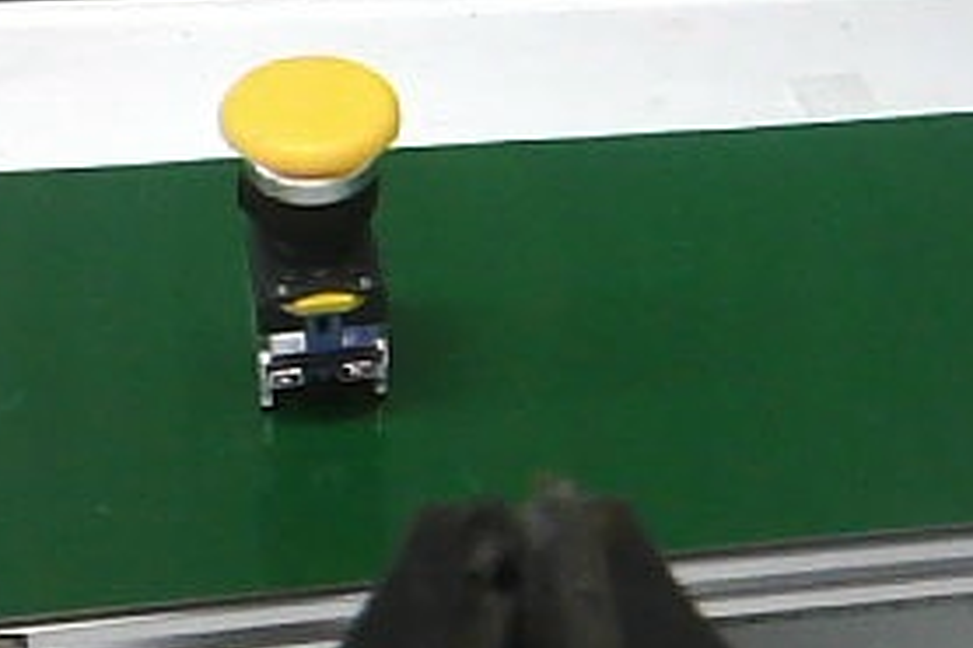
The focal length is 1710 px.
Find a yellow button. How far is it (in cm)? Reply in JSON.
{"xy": [306, 120], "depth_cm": 35.3}
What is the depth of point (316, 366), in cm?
38.3
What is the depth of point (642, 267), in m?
0.437
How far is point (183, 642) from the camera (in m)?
0.351
